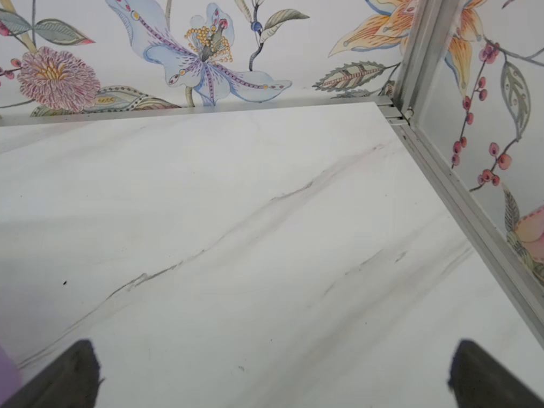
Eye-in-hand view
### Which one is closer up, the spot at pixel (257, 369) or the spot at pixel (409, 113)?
the spot at pixel (257, 369)

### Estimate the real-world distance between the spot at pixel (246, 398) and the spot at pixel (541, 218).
31.2 cm

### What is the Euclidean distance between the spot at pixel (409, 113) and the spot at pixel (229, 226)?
33.0 cm

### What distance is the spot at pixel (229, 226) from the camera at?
33.3 cm

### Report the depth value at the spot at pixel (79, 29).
39.2 cm

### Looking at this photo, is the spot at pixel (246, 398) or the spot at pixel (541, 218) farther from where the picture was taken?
the spot at pixel (541, 218)

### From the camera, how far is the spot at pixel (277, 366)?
25.9 cm

